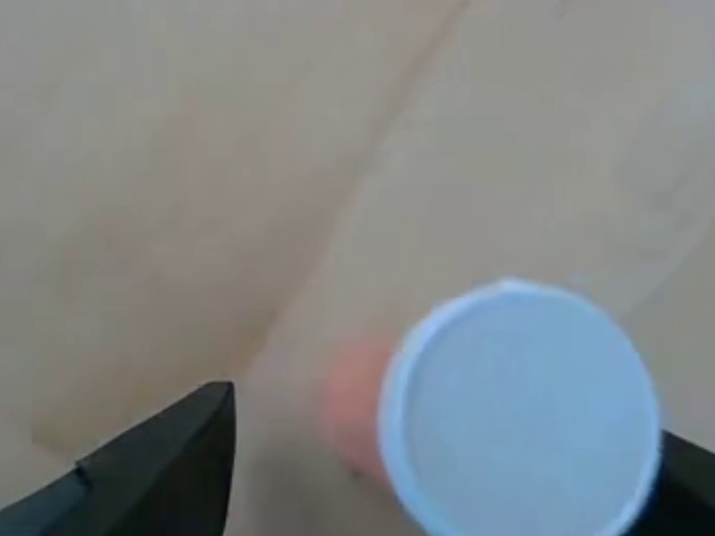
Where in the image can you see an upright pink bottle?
(517,420)

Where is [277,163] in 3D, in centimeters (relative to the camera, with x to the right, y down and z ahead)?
(-1.6, -2.1, 13.9)

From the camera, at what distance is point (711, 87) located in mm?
162

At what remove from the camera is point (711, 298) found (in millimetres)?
155

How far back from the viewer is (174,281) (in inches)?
5.17

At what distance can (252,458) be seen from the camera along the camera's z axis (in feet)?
0.426

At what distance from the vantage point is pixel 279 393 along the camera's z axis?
0.132m

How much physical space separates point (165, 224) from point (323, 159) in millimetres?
34

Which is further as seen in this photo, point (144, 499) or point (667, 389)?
point (667, 389)

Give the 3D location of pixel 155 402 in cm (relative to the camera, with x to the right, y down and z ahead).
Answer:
(-3.8, 2.5, 12.8)

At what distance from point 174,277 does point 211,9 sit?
5.5cm

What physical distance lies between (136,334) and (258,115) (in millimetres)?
50

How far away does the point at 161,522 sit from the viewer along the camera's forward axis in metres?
0.070

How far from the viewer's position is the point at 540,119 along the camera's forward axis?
15.2 centimetres

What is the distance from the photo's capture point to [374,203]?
14.2 centimetres

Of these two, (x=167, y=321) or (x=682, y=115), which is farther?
(x=682, y=115)

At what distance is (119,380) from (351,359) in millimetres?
45

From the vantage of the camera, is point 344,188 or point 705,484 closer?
point 705,484
